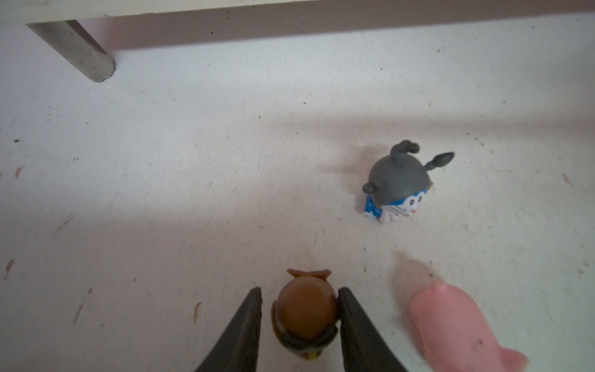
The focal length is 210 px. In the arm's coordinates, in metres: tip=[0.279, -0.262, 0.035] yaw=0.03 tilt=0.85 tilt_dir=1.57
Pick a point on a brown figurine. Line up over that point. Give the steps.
Brown figurine: pixel (304, 311)
Where the gripper would land: (298, 300)
Offset right in the picture ≈ 0.002 m
Offset up in the picture ≈ -0.002 m
Picture right, in the arm's axes = (cos(yaw), sin(yaw)) = (cos(0.03), sin(0.03)) = (1.000, 0.030)
Picture up, in the arm's axes = (-sin(yaw), cos(yaw)) = (-0.030, 1.000)
Move = offset right × picture right + offset up × picture up = 0.002 × (1.000, 0.030) + (-0.002) × (-0.030, 1.000) = (0.002, -0.002) m
Goal = tip + move = (0.279, -0.262) + (0.002, -0.002) = (0.281, -0.264) m
Length of the move = √(0.002² + (-0.002)²) = 0.003 m
Lined up already (within 0.02 m)? 0.003 < 0.02, so yes
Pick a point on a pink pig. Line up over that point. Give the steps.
Pink pig: pixel (450, 325)
Where the gripper would land: (298, 300)
Offset right in the picture ≈ 0.068 m
Offset up in the picture ≈ -0.010 m
Picture right, in the arm's axes = (cos(yaw), sin(yaw)) = (cos(0.03), sin(0.03)) = (1.000, 0.030)
Picture up, in the arm's axes = (-sin(yaw), cos(yaw)) = (-0.030, 1.000)
Move = offset right × picture right + offset up × picture up = 0.068 × (1.000, 0.030) + (-0.010) × (-0.030, 1.000) = (0.068, -0.008) m
Goal = tip + move = (0.279, -0.262) + (0.068, -0.008) = (0.347, -0.270) m
Length of the move = √(0.068² + (-0.008)²) = 0.068 m
Lined up already (within 0.02 m)? 0.068 ≥ 0.02, so no
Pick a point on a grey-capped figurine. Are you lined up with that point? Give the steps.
Grey-capped figurine: pixel (397, 183)
Where the gripper would land: (298, 300)
Offset right in the picture ≈ 0.046 m
Offset up in the picture ≈ 0.047 m
Picture right, in the arm's axes = (cos(yaw), sin(yaw)) = (cos(0.03), sin(0.03)) = (1.000, 0.030)
Picture up, in the arm's axes = (-sin(yaw), cos(yaw)) = (-0.030, 1.000)
Move = offset right × picture right + offset up × picture up = 0.046 × (1.000, 0.030) + 0.047 × (-0.030, 1.000) = (0.045, 0.048) m
Goal = tip + move = (0.279, -0.262) + (0.045, 0.048) = (0.324, -0.214) m
Length of the move = √(0.045² + 0.048²) = 0.066 m
Lined up (within 0.02 m)? 0.066 ≥ 0.02, so no
